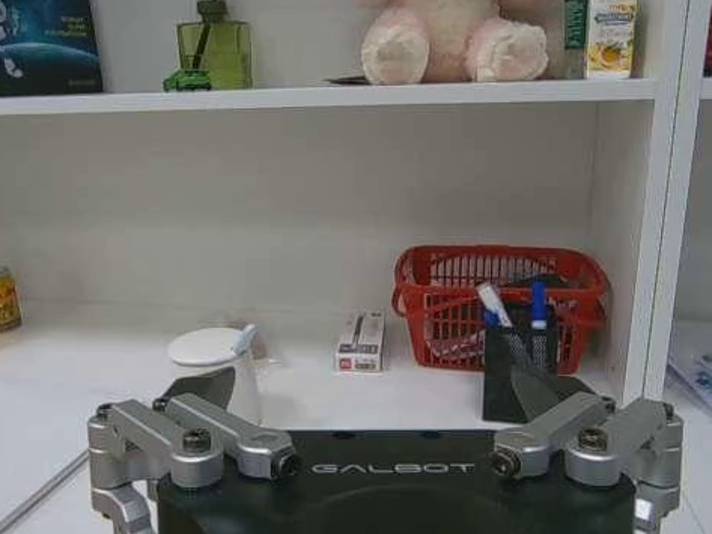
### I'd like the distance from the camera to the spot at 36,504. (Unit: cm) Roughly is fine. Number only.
52

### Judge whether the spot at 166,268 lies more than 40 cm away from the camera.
yes

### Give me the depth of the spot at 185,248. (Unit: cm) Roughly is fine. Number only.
93

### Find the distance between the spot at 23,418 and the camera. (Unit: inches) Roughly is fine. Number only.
25

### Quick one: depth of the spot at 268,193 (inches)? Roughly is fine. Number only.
35

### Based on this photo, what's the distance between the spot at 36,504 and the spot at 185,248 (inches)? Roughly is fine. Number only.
19

